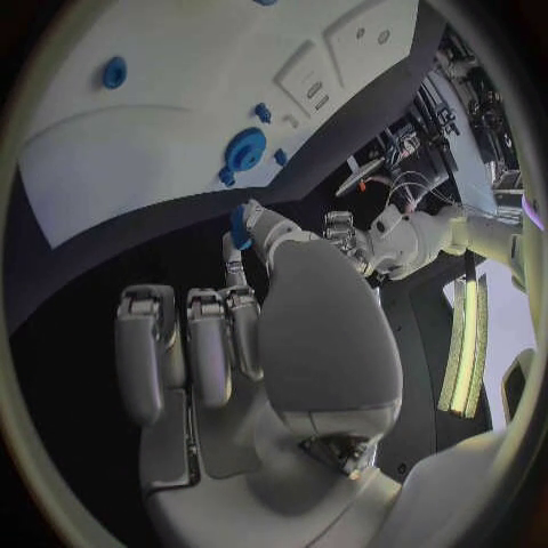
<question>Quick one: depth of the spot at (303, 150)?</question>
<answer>It's roughly 29.4 cm from the lens.</answer>
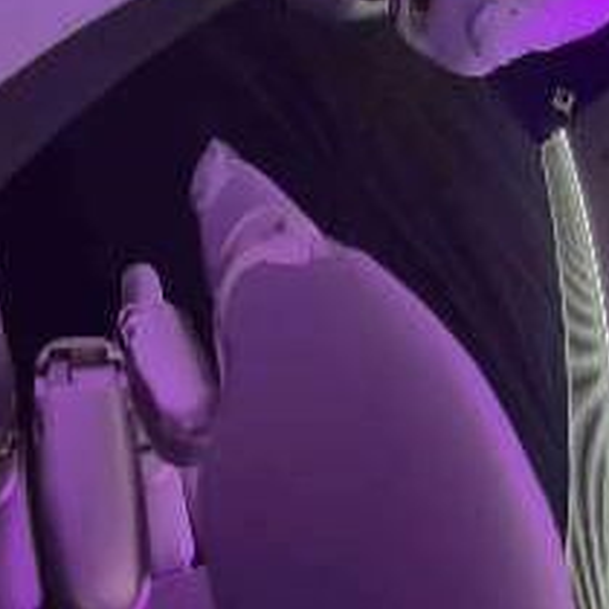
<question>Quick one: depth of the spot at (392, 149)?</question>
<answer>It's roughly 122.3 cm from the lens.</answer>
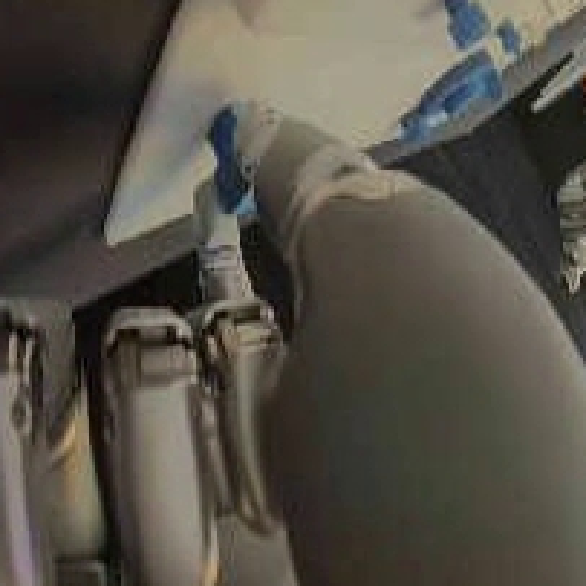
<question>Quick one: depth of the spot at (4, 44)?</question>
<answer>It's roughly 6.0 cm from the lens.</answer>
